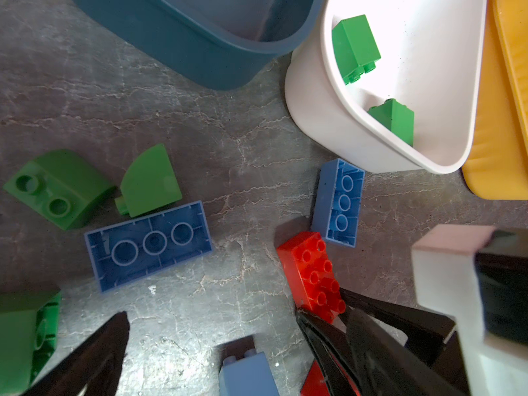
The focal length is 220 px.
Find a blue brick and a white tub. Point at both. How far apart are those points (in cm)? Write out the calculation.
Blue brick: pixel (140, 246), depth ≈ 12.9 cm
White tub: pixel (428, 33), depth ≈ 24.9 cm
Gap across the image ≈ 33.5 cm
Depth gap = 24.9 - 12.9 = 12.0 cm
Straight-line distance = √(gap across the image² + depth gap²) = √(33.5² + 12.0²) = 35.6 cm
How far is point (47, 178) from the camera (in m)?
0.108
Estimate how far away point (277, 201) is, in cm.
18.8
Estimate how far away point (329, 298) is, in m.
0.175
